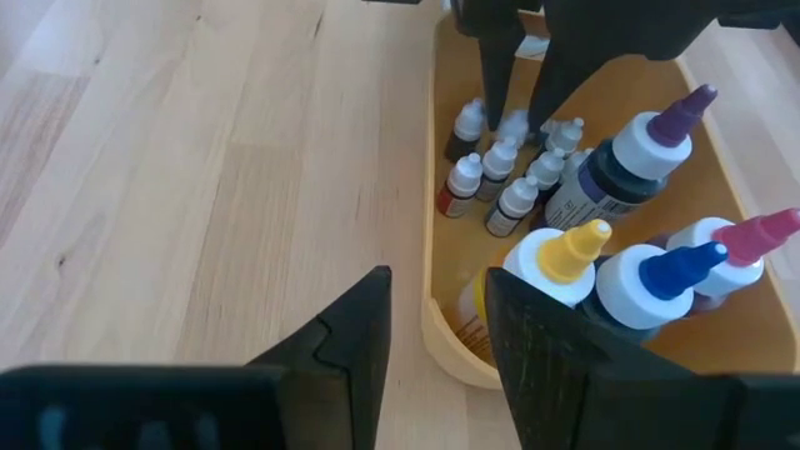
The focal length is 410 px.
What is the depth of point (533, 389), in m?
0.08
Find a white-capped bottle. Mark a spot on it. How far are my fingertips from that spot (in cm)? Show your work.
Where the fingertips would meet: pixel (442, 295), depth ≈ 10.9 cm
White-capped bottle: pixel (501, 155), depth ≈ 22.3 cm
Forward = object depth − fingertip depth = 22.3 − 10.9 = 11.4 cm
Right of the fingertips ≈ 4.4 cm
Down from the fingertips ≈ -5.7 cm
Straight-line distance = √(forward² + right² + down²) = √(11.4² + 4.4² + (-5.7)²) = 13.5 cm
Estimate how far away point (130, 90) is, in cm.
25.8
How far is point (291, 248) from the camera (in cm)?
22.2
